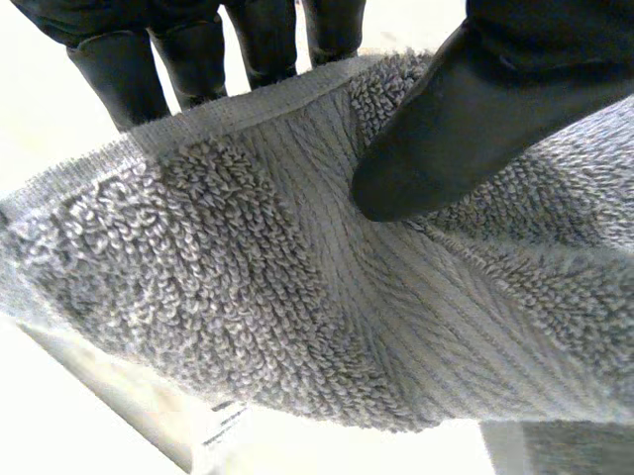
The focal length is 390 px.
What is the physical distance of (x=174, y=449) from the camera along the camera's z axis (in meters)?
0.536

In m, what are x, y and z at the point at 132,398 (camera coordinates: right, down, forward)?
(-0.252, 0.214, 0.524)

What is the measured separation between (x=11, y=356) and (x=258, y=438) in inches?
13.44

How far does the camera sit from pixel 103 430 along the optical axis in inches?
20.13

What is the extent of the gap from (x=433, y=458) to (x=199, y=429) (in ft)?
1.029

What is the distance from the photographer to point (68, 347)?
517mm

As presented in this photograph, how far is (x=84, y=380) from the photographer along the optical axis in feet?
1.696

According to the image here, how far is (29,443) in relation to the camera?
48.7 centimetres

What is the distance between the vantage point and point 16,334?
1.638 ft

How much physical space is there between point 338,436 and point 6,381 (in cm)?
44.6

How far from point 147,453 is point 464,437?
410 millimetres

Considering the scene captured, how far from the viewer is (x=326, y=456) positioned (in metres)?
0.565

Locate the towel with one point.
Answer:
(297, 297)

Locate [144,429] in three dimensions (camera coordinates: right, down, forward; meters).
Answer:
(-0.237, 0.258, 0.526)

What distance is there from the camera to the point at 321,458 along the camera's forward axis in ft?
1.850
